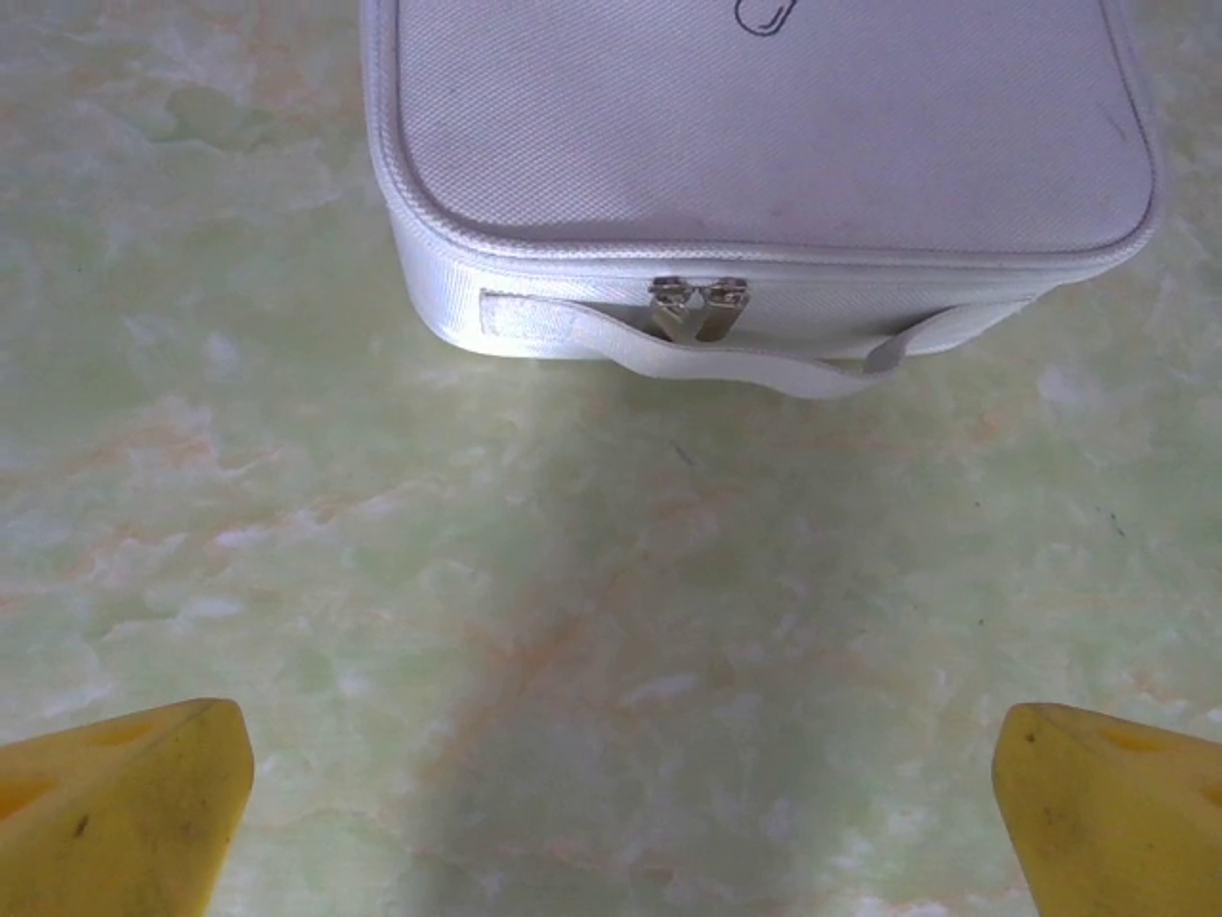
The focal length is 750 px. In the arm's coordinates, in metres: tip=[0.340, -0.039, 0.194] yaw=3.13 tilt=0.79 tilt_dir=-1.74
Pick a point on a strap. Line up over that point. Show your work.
Strap: at (541, 319)
Where the gripper would land: (541, 672)
Gap right in the image ≈ -0.006 m
Gap up in the image ≈ 0.112 m
Image right, in the arm's axes = (cos(yaw), sin(yaw)) = (cos(3.13), sin(3.13)) = (-1.000, 0.012)
Image up, in the arm's axes = (-sin(yaw), cos(yaw)) = (-0.012, -1.000)
Move = gap right × image right + gap up × image up = -0.006 × (-1.000, 0.012) + 0.112 × (-0.012, -1.000) = (0.005, -0.112) m
Goal = tip + move = (0.340, -0.039) + (0.005, -0.112) = (0.345, -0.151) m
Length of the move = √(0.005² + (-0.112)²) = 0.112 m
Lined up already (within 0.02 m)? 0.112 ≥ 0.02, so no
